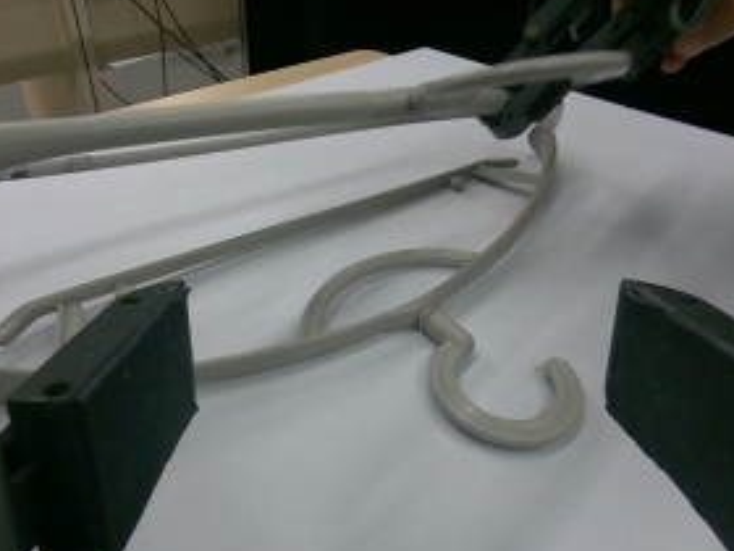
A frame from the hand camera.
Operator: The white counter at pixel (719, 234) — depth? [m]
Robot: The white counter at pixel (719, 234) sits about 0.371 meters away.
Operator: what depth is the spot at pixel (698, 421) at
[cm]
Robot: It's roughly 8.2 centimeters from the lens.
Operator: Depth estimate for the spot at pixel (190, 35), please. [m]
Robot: 1.698 meters.
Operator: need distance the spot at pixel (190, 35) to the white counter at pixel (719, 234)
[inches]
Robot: Around 66.3 inches, point to point.
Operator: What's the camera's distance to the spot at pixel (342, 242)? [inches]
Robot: The depth is 13.4 inches.
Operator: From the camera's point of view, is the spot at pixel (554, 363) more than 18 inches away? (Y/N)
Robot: N
